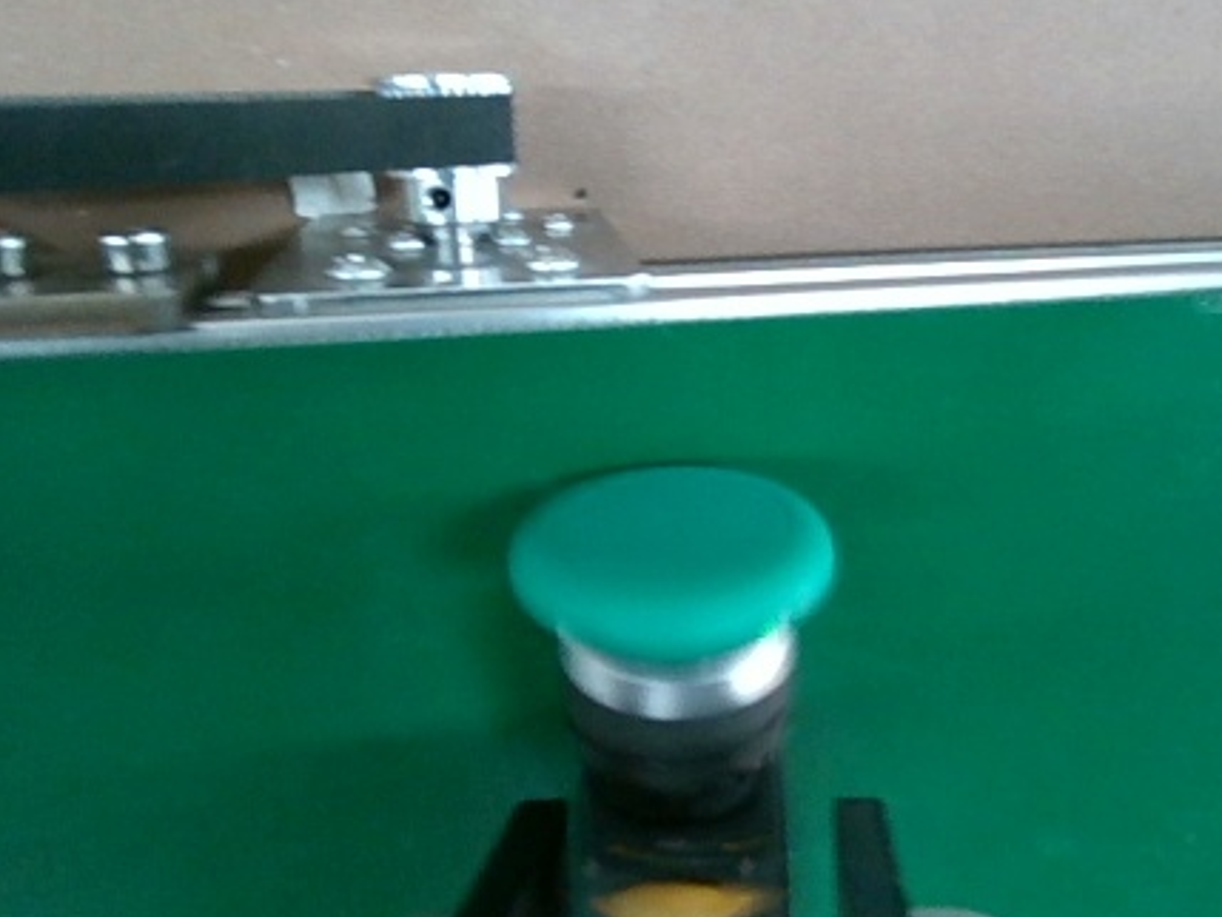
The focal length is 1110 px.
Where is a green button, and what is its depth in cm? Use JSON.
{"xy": [665, 562], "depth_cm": 13.9}
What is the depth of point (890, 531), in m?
0.165
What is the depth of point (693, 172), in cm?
20.6
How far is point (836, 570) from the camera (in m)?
0.165
